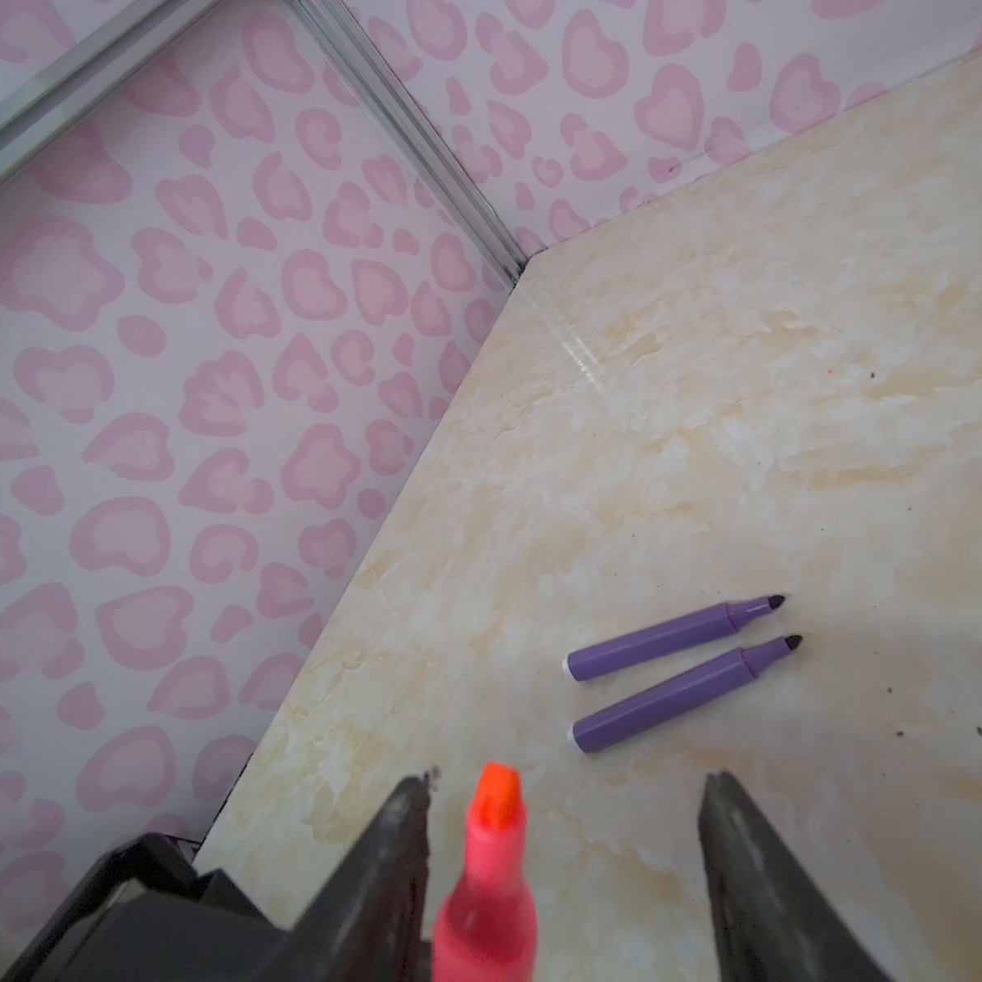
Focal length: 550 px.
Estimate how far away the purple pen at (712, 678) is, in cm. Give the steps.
Real size ≈ 11.8 cm
Edge pixels: (574, 743), (801, 638)
Size in the image = √((801 - 574)² + (743 - 638)²) = 250 px
Distance = focal length × real size / size in the image = 550 × 11.8 / 250 = 26.0 cm
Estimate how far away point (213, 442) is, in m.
0.542
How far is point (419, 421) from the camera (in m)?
0.703
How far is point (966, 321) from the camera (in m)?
0.283
